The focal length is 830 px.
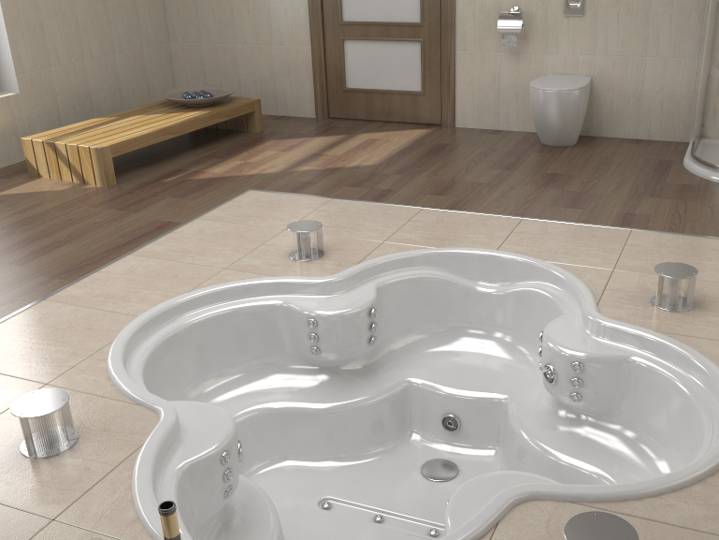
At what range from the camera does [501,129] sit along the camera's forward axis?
5537 millimetres

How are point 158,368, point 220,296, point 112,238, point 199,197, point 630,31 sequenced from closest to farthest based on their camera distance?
point 158,368 → point 220,296 → point 112,238 → point 199,197 → point 630,31

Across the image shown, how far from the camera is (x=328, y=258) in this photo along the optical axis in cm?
351

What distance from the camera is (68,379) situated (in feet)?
8.70

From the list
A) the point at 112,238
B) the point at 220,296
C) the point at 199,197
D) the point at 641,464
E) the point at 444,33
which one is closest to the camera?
the point at 641,464

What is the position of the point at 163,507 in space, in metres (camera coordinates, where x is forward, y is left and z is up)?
(1.55, 0.37, -0.44)

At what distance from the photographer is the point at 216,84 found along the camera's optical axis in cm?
637

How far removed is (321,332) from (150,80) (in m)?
3.77

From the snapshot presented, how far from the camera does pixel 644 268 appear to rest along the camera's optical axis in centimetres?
327

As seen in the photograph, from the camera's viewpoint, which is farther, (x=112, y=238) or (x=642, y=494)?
(x=112, y=238)

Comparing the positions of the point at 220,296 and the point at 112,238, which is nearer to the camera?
the point at 220,296

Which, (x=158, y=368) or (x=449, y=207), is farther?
(x=449, y=207)

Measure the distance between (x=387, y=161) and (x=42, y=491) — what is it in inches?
126

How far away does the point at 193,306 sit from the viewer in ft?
10.4

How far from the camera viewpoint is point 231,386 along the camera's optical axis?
10.7 feet

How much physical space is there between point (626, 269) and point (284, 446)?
5.01ft

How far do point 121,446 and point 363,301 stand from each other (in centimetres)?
120

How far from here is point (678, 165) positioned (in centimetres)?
461

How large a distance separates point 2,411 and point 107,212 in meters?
1.88

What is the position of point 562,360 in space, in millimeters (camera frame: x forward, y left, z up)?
(2788, -691, -309)

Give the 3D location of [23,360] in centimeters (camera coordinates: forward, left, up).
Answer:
(278, 111, -30)

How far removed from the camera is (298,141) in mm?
5454

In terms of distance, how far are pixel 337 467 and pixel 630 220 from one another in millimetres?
1770
